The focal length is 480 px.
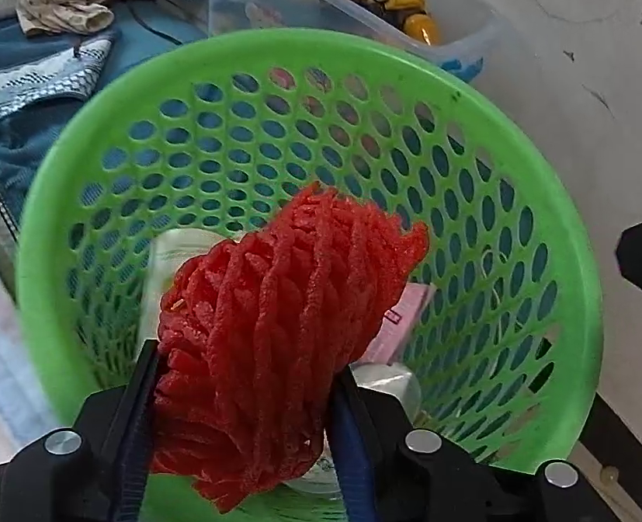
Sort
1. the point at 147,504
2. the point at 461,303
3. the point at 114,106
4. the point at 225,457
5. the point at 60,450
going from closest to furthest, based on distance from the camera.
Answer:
1. the point at 60,450
2. the point at 225,457
3. the point at 147,504
4. the point at 114,106
5. the point at 461,303

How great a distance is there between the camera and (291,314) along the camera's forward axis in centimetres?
10.0

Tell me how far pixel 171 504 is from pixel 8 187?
21.42 inches

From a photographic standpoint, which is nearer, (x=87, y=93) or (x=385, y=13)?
(x=87, y=93)

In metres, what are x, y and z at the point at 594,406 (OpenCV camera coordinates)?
(0.658, 0.343, 0.962)

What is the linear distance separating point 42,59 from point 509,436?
833 millimetres

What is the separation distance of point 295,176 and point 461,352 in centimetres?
16.9

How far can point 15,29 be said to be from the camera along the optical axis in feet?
2.22

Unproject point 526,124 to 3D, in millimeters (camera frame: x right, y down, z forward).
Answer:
(373, -231, 771)

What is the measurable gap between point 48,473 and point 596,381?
215mm

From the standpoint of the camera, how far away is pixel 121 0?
2.635 ft

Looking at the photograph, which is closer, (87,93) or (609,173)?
(87,93)

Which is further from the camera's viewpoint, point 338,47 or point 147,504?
point 338,47

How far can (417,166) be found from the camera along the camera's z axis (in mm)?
309

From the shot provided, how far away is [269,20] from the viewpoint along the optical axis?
0.64 meters

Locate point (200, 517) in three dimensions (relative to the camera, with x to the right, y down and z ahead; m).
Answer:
(-0.034, 0.080, 0.129)

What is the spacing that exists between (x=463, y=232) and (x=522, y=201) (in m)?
0.05

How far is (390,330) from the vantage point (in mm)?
306

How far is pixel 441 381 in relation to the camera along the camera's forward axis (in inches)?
12.36

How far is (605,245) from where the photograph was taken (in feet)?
2.55

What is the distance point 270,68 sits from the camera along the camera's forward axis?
0.26 metres

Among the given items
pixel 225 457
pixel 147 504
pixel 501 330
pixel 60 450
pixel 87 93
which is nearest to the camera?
pixel 60 450

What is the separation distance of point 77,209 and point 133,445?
13.9 cm
